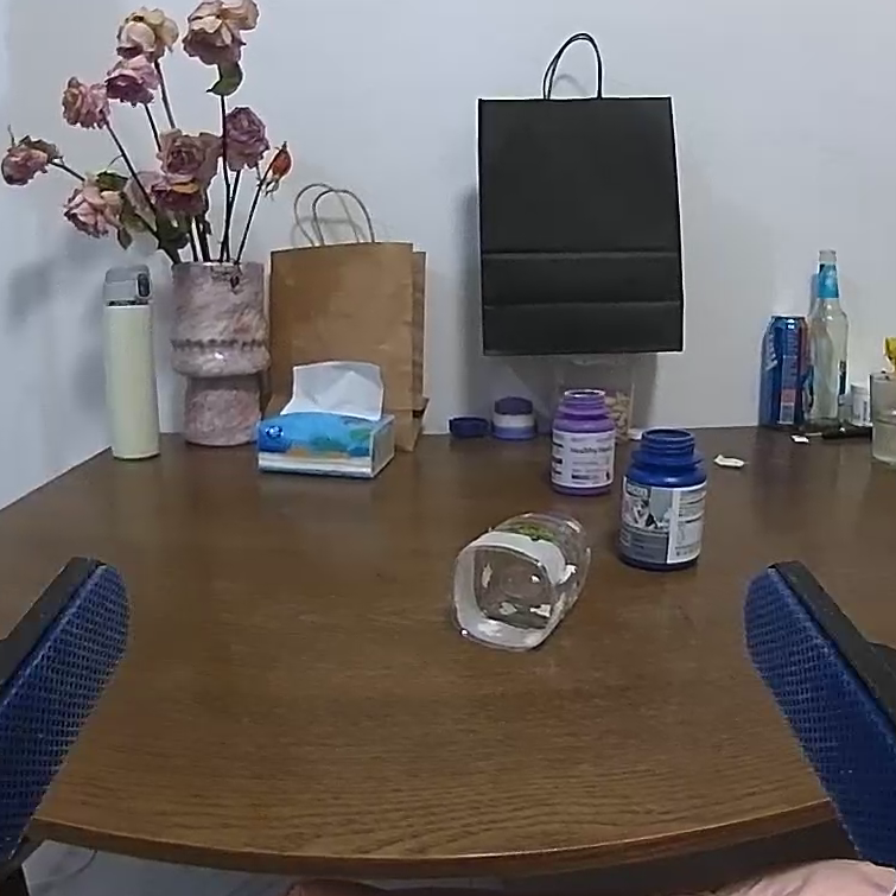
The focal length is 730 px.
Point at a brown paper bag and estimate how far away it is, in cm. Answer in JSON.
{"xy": [348, 322], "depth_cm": 95.4}
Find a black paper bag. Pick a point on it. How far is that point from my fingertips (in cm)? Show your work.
Where the fingertips would meet: at (433, 544), depth ~ 13.1 cm
Black paper bag: at (579, 227), depth ~ 89.5 cm
Ahead = object depth - fingertip depth = 89.5 - 13.1 = 76.4 cm
Right of the fingertips ~ 18.1 cm
Down from the fingertips ~ -19.3 cm
Distance = sqrt(ahead**2 + right**2 + down**2) = sqrt(76.4**2 + 18.1**2 + (-19.3)**2) = 80.9 cm
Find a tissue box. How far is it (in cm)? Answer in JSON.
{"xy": [328, 434], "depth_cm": 78.8}
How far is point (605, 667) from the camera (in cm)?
38.1
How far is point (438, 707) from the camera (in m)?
0.346
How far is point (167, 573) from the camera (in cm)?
50.8
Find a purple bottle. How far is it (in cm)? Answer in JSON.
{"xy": [583, 443], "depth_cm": 71.5}
